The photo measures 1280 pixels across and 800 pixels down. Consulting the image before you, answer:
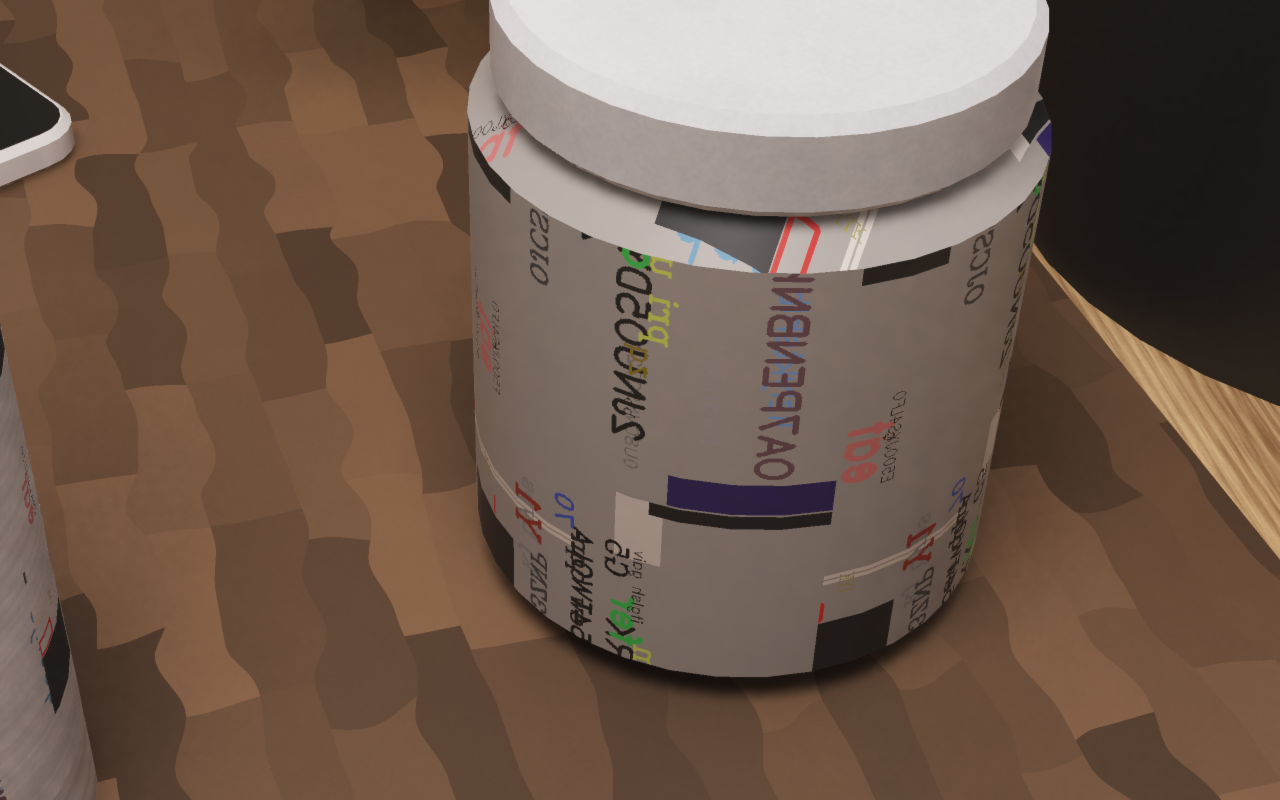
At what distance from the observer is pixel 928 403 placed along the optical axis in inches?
10.63

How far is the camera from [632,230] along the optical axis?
0.821 ft

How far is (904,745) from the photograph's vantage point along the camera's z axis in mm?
293

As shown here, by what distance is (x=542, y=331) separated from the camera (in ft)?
0.881

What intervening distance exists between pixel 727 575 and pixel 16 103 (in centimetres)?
21.2

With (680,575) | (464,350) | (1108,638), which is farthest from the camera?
(464,350)

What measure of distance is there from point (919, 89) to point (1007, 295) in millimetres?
40

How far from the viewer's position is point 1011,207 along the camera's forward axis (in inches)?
10.24

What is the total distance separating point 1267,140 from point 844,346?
117 millimetres

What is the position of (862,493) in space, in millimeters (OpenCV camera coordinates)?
(31, 13, 275)

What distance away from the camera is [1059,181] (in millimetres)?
382

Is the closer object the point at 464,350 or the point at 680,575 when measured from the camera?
the point at 680,575

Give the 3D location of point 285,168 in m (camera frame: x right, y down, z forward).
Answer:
(-0.074, -0.048, 0.410)

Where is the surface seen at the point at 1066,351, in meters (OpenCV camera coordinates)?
(0.081, -0.009, 0.370)

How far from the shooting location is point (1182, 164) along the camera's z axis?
348 mm

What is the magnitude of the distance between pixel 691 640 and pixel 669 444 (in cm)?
3.7

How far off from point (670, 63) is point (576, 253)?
0.028m

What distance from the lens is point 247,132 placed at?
1.378 feet

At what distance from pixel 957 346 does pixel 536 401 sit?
0.195ft

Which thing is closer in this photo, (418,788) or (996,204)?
(996,204)

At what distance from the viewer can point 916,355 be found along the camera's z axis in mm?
262

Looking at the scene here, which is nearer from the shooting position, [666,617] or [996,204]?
[996,204]

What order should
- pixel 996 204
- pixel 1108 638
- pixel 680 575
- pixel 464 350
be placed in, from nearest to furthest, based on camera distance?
pixel 996 204
pixel 680 575
pixel 1108 638
pixel 464 350
